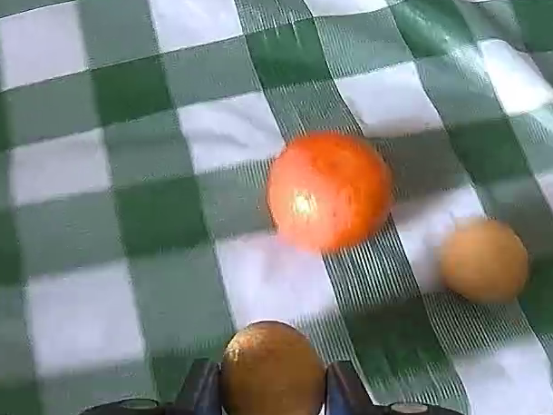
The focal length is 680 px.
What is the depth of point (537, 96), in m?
0.24
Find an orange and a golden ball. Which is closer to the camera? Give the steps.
Orange: at (328, 191), depth: about 19.4 cm
Golden ball: at (273, 370), depth: about 13.9 cm
Comparison: 13.9 < 19.4
Answer: golden ball
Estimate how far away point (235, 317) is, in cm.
19.8
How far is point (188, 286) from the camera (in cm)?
20.1
